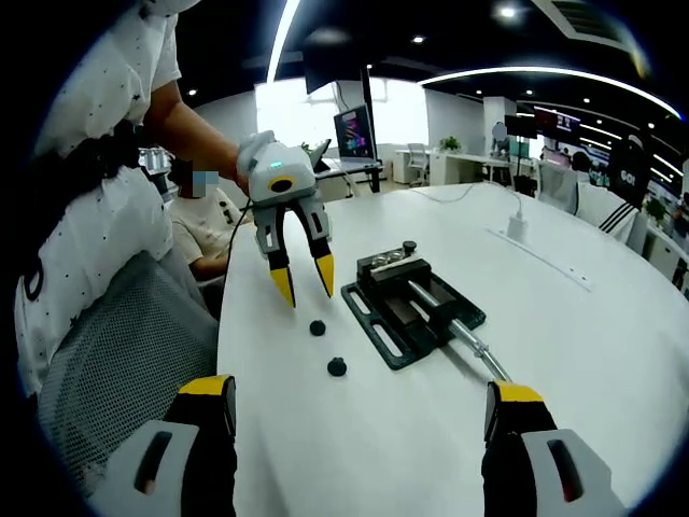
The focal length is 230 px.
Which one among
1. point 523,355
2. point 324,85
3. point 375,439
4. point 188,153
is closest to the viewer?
point 375,439

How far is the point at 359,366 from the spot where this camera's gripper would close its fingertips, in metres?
0.10

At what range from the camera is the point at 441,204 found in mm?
663

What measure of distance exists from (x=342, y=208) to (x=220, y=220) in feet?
1.98

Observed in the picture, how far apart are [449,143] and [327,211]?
367.1cm

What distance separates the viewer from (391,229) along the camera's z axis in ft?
1.65

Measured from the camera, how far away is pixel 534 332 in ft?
0.70

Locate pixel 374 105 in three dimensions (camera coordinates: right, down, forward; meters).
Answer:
(0.378, -3.331, 3.644)

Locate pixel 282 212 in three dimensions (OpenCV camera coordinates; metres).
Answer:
(-0.091, -0.075, 0.270)

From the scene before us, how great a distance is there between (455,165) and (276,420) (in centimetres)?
395.0

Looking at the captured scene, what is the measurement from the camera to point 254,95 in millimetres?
2940

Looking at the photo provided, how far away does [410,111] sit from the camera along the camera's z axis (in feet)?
12.64

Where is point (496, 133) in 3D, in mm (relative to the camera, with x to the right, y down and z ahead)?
(2457, -2422, 2848)

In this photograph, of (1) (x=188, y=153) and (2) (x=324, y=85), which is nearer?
(1) (x=188, y=153)

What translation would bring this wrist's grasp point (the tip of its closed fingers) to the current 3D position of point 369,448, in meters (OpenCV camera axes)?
(0.008, 0.079, 0.017)

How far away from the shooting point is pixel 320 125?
3.64 metres

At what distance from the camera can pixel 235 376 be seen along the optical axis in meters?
0.21

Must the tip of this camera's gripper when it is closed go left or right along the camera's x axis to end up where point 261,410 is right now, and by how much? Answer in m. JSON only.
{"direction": "left", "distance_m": 0.092}

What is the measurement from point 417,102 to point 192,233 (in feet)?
16.49

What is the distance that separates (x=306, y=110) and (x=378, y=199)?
399.3cm

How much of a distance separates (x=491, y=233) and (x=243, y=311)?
0.53m

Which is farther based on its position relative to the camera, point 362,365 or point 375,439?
point 362,365

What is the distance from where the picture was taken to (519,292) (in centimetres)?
28.1

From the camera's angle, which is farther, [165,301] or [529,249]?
[529,249]

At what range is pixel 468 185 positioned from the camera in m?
0.92

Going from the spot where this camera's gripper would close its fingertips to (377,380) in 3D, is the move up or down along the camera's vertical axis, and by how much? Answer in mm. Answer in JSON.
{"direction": "down", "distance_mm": 41}

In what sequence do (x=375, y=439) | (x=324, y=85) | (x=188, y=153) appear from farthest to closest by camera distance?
(x=324, y=85), (x=188, y=153), (x=375, y=439)
